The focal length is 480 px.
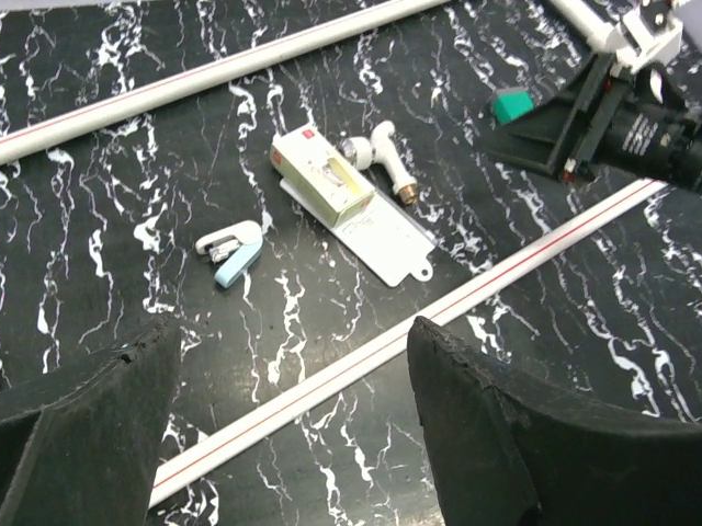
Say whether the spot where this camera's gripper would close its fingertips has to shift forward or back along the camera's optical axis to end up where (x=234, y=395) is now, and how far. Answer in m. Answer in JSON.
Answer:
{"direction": "forward", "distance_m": 0.284}

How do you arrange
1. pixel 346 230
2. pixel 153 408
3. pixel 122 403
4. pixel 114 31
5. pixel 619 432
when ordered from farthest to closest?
1. pixel 114 31
2. pixel 346 230
3. pixel 153 408
4. pixel 122 403
5. pixel 619 432

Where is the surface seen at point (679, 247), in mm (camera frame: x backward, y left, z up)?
(-616, -396, 19)

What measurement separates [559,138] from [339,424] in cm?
31.5

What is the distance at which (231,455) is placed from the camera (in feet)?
1.293

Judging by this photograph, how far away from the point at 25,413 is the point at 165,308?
40.6 cm

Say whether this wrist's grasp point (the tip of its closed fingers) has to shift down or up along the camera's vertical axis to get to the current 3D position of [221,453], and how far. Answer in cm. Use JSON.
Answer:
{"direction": "down", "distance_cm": 14.2}

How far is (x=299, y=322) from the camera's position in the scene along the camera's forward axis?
474 millimetres

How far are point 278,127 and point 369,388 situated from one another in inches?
12.52

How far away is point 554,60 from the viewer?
0.708 meters

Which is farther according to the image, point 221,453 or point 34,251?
point 34,251

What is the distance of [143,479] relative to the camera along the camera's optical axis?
110mm

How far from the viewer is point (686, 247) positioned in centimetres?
61.8

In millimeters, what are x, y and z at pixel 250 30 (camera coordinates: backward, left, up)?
(-614, 133, 307)

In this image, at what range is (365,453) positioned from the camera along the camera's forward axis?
1.440 feet

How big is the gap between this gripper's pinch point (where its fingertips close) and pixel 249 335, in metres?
0.324

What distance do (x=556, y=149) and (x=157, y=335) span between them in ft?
1.258

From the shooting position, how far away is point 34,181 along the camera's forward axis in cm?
46.9

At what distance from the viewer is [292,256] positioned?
50.0 cm

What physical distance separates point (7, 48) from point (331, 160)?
1.376 feet

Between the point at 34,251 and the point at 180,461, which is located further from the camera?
the point at 34,251

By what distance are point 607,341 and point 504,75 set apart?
37.4 cm

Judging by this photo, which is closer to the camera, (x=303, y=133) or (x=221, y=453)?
(x=221, y=453)

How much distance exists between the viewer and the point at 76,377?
3.41 inches

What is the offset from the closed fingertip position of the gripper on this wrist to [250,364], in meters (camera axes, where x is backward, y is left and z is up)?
(-0.298, 0.078, -0.078)

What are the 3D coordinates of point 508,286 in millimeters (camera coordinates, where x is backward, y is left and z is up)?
(-544, -172, -26)

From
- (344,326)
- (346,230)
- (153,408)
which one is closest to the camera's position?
(153,408)
